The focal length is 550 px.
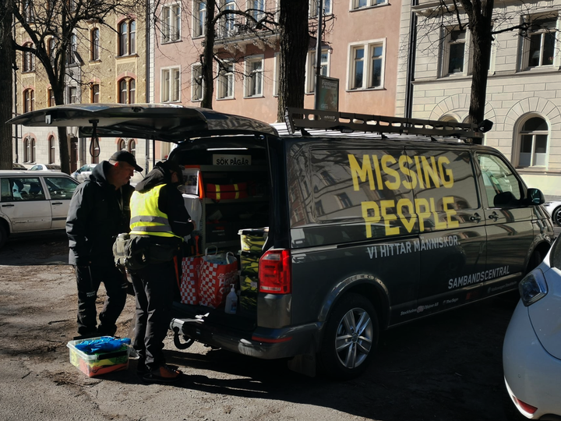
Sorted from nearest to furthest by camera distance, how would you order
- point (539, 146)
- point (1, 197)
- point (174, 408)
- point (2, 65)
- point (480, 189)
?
point (174, 408) < point (480, 189) < point (1, 197) < point (2, 65) < point (539, 146)

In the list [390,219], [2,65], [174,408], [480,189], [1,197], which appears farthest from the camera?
[2,65]

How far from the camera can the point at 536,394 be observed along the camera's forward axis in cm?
311

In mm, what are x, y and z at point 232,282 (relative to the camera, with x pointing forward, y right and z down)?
(4836, -424, 638)

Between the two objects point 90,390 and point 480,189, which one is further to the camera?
point 480,189

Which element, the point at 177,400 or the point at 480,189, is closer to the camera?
the point at 177,400

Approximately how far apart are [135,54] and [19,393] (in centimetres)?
3353

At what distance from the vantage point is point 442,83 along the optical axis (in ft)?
73.6

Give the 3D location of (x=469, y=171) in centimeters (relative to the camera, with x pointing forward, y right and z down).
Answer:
(581, 201, -41)

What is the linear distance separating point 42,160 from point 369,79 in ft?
94.8

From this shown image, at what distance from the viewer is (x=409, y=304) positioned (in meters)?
5.02

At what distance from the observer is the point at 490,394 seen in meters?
4.40

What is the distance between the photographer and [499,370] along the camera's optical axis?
4891 mm

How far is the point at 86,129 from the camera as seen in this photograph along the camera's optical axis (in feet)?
18.1

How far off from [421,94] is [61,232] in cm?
1662

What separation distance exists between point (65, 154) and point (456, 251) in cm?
1545

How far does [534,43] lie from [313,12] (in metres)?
10.1

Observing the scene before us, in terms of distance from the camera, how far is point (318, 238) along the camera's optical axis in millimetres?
4223

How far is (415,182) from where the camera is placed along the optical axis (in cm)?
513

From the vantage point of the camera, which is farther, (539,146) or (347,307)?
(539,146)

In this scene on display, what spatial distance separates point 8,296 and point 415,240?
5.35 m

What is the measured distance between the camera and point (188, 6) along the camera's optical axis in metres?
31.3

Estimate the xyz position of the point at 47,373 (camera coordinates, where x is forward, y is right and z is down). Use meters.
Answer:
(4.59, -1.95, 1.37)
